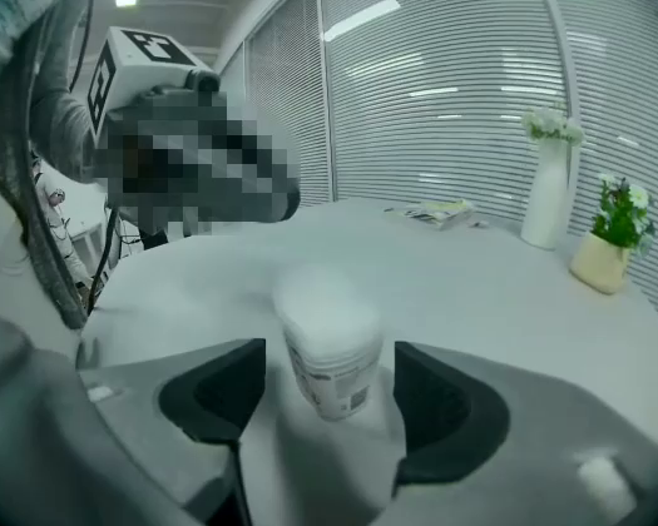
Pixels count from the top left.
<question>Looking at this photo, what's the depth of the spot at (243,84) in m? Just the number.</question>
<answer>1.332</answer>
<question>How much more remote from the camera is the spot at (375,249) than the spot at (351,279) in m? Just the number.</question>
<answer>0.083</answer>
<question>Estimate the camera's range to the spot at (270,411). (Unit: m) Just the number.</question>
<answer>0.110</answer>
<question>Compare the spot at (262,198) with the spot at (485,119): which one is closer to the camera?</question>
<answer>spot at (262,198)</answer>
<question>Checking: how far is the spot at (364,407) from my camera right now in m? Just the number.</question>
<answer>0.107</answer>
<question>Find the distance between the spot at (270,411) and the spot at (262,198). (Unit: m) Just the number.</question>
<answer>0.138</answer>
